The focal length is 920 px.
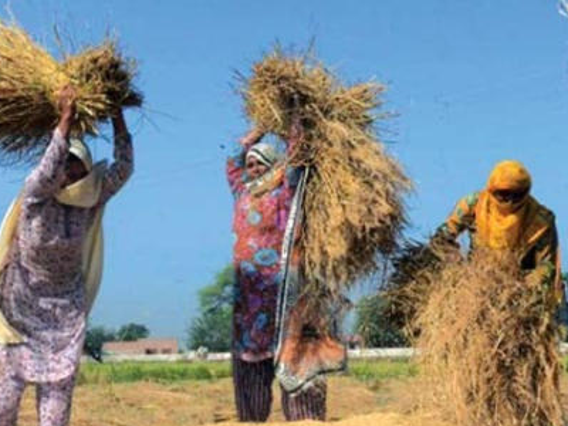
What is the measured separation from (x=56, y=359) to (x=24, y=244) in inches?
22.2

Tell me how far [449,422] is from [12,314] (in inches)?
82.3

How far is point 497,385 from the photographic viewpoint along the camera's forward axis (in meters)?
3.57

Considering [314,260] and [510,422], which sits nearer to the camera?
[510,422]

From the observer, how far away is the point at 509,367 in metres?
3.60

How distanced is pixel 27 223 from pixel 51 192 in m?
0.20

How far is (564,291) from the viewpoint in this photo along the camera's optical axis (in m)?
4.13

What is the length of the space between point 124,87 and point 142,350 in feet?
253

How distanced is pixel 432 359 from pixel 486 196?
816mm

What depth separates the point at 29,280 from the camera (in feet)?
14.5

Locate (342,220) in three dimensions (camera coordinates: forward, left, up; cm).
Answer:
(423, -27, -4)

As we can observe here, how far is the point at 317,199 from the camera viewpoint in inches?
174

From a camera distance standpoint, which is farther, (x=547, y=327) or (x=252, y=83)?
(x=252, y=83)

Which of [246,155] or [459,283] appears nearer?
[459,283]

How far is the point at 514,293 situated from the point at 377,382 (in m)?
10.5

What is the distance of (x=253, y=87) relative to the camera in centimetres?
460

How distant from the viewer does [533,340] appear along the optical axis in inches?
144

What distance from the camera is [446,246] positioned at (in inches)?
166

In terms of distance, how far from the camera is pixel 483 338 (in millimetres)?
3592

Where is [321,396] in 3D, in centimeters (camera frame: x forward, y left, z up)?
(443, -18, -88)

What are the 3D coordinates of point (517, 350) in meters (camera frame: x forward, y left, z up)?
(3.62, -0.92, -0.54)
